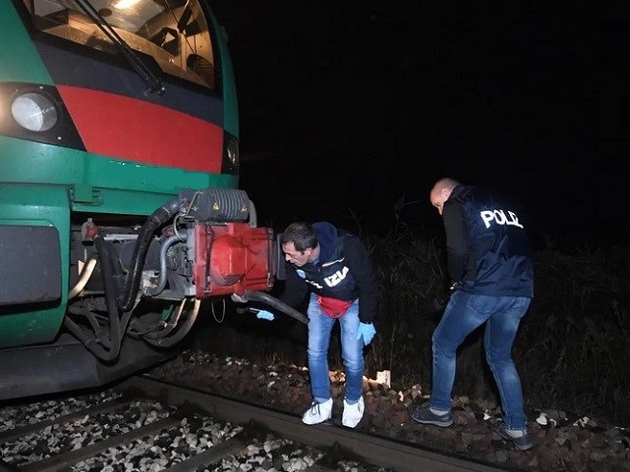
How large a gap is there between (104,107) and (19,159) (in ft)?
1.70

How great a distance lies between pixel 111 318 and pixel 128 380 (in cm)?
184

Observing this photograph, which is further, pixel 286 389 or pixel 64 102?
pixel 286 389

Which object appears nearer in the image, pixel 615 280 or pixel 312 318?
pixel 312 318

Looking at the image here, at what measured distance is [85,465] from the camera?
356 centimetres

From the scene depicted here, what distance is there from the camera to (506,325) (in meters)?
3.95

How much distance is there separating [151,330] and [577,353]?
3.75 m

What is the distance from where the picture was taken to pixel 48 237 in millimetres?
2814

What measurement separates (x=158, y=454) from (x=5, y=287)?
1580 millimetres

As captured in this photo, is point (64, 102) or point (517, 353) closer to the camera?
point (64, 102)

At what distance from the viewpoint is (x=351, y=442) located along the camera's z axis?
3629 mm

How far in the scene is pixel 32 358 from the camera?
3.82 meters

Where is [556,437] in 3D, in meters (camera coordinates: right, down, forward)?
(1.40, 1.18, 3.77)

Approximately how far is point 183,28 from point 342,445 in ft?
9.32

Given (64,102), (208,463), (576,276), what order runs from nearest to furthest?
(64,102)
(208,463)
(576,276)

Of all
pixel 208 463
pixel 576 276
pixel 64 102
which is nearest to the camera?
pixel 64 102

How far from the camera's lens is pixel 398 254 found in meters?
7.69

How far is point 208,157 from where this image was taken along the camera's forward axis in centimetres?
377

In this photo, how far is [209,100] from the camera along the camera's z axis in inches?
153

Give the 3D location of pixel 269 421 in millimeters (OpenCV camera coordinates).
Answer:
(-295, 1190, 3955)

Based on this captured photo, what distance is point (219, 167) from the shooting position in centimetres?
387

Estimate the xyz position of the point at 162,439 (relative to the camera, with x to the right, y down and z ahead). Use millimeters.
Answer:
(-983, 1318, 3923)

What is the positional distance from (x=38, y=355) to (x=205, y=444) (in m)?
1.22
